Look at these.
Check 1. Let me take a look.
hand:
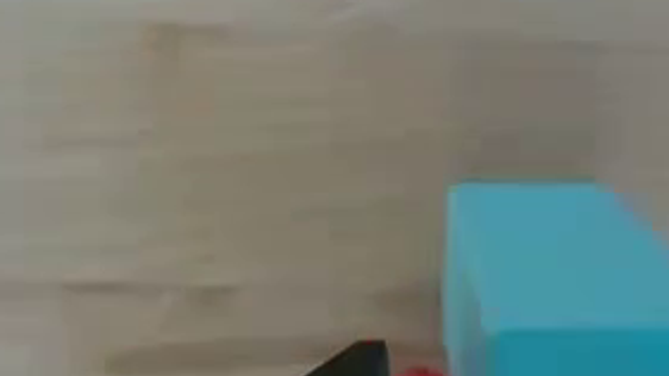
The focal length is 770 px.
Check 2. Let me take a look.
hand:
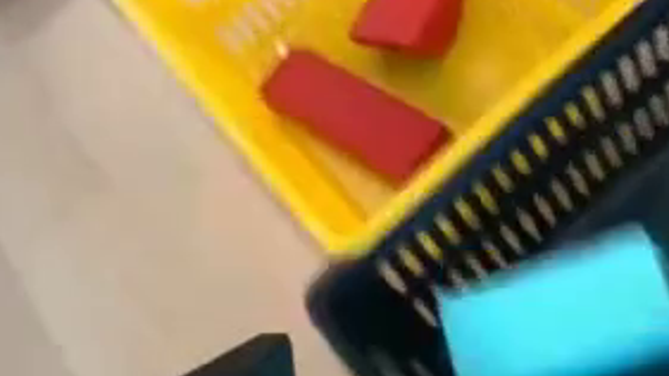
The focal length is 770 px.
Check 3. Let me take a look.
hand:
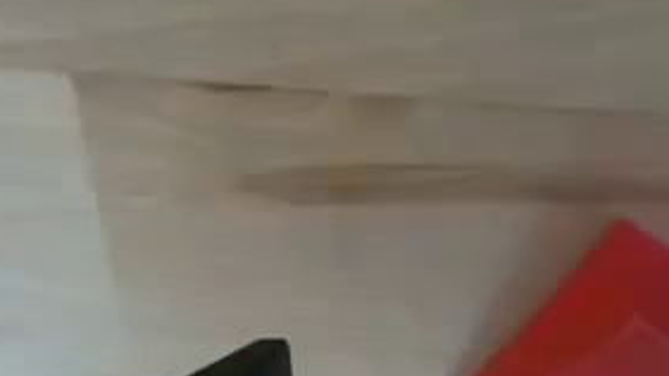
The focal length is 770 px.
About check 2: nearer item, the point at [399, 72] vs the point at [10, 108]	the point at [399, 72]
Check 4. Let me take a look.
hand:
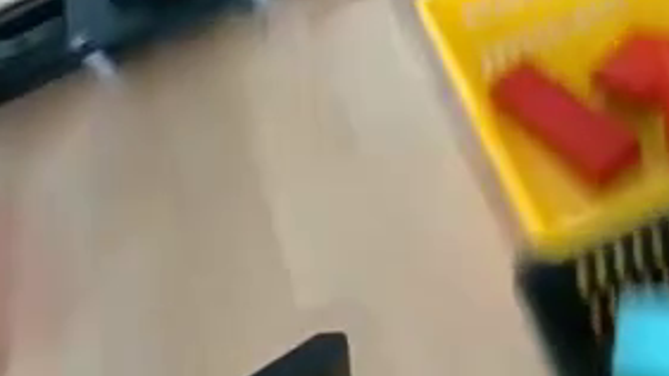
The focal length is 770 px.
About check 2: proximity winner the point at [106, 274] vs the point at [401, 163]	the point at [401, 163]
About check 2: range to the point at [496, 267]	8.7in
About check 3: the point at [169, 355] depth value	5.9in
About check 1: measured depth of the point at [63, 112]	5.7in
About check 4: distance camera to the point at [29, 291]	16.0in
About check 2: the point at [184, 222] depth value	11.7in
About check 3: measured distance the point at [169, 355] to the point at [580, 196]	3.2in
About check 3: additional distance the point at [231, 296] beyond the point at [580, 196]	1.0in
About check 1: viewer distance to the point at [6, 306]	6.2in
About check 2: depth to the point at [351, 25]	11.6in
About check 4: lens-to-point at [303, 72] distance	16.8in
